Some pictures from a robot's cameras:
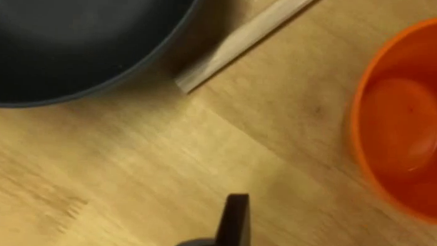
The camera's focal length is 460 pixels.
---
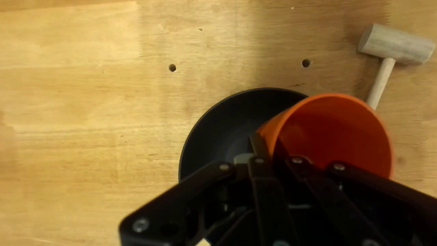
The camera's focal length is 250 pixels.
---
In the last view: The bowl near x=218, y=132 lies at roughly 10.5 inches from the camera.
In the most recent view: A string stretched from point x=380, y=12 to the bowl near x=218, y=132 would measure 8.7 inches.
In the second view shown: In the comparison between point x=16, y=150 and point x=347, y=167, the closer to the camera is point x=347, y=167.
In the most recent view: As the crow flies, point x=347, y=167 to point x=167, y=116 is 9.2 inches.
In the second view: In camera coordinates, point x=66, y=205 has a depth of 13.5 inches.
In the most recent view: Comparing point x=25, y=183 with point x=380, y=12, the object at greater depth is point x=25, y=183.
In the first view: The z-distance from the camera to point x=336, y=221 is 9.4 inches.
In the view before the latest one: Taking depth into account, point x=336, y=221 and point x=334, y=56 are 3.5 inches apart.
